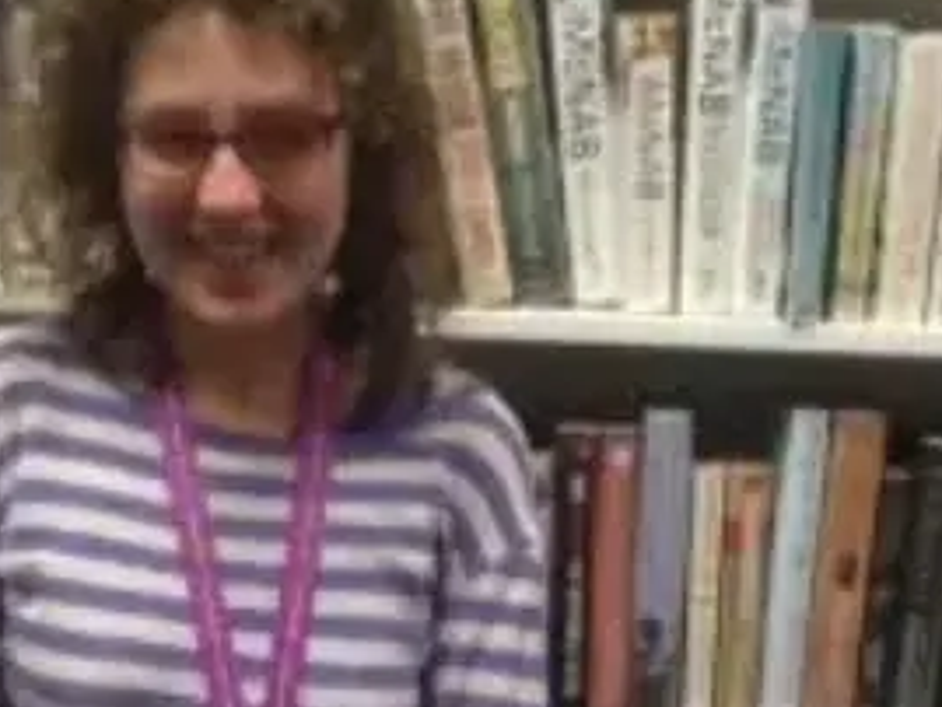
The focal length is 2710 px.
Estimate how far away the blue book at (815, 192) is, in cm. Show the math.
Opposite edges: (828, 25), (804, 323)
Physical span ≈ 17.8 cm
Span in the image = √((828 − 804)² + (323 − 25)²) = 299 px
Depth = focal length × physical span ÷ span in the image = 2710 × 17.8 ÷ 299 = 161.3 cm
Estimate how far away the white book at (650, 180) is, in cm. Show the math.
Opposite edges: (647, 11), (647, 312)
Physical span ≈ 18.1 cm
Span in the image = 312 − 11 = 301 px
Depth = focal length × physical span ÷ span in the image = 2710 × 18.1 ÷ 301 = 163.0 cm
